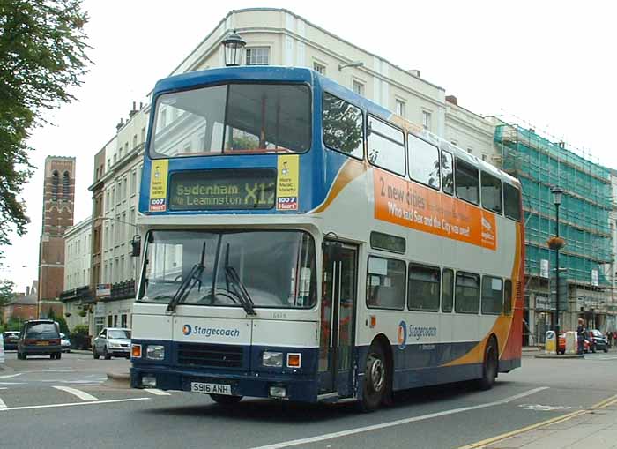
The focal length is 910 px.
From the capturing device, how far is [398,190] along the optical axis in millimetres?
14555

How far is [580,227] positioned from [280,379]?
2608 inches

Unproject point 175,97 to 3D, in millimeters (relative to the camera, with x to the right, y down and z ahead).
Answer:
(-1903, -1821, 13062)

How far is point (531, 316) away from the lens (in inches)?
2594

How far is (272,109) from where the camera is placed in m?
12.3

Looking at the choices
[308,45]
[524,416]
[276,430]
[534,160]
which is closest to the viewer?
[276,430]

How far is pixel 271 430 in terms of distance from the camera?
36.8 feet

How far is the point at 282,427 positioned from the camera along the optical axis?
11.6 meters

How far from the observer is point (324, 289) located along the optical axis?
1217 cm

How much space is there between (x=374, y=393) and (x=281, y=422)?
1934 mm

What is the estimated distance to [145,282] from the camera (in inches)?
494

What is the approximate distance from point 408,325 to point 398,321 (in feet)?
1.46

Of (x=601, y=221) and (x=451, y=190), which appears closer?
(x=451, y=190)

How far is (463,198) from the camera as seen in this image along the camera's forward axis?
57.4ft

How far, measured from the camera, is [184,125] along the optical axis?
42.7 ft

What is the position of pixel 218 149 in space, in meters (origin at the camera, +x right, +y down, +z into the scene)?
(-1.22, -1.01, 12.27)

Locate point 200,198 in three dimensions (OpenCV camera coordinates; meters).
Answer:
(-1.46, -0.35, 12.33)

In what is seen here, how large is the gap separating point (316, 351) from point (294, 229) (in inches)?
63.2

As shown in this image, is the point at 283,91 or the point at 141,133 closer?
the point at 283,91

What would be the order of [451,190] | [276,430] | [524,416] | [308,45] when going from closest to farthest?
[276,430], [524,416], [451,190], [308,45]

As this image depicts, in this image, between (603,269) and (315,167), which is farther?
(603,269)

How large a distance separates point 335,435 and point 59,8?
24.5 m

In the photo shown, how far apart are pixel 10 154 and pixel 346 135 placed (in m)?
22.4
